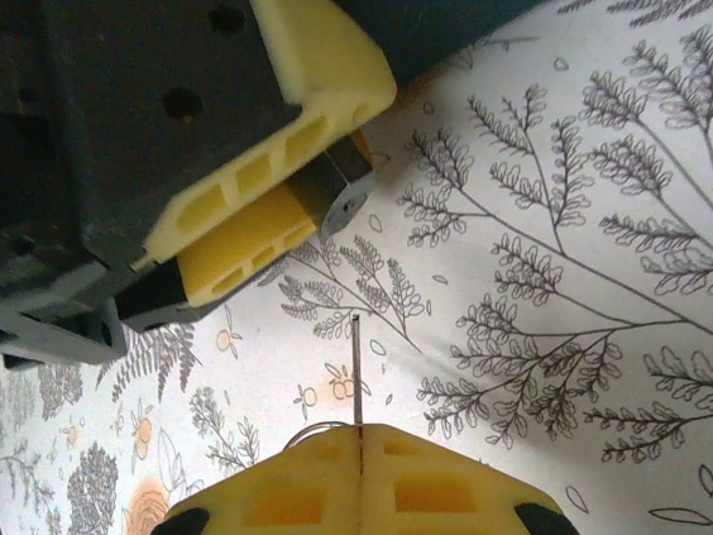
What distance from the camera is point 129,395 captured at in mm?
233

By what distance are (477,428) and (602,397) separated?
0.098ft

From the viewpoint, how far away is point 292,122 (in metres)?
0.082

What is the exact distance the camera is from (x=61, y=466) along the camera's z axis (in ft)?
0.886

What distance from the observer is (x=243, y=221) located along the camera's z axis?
0.389 feet

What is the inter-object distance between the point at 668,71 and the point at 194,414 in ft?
0.617

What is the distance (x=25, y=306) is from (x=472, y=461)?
7.3 centimetres

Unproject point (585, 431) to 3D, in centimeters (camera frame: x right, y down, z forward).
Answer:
(4.8, 3.4, 10.3)

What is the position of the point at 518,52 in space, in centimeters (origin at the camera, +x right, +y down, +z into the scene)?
(4.2, -5.6, 12.7)

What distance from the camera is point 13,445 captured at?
325mm

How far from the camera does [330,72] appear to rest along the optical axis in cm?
8.7

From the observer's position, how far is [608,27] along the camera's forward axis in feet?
0.370

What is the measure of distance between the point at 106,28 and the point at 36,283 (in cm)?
4.1

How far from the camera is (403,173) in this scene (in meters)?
0.146

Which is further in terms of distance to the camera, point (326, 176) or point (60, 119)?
point (326, 176)

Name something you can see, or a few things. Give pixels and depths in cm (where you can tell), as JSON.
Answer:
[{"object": "padlock", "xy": [340, 195], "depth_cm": 10.5}, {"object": "key", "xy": [357, 364]}]

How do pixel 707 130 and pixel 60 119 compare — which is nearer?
pixel 60 119

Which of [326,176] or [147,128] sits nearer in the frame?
[147,128]
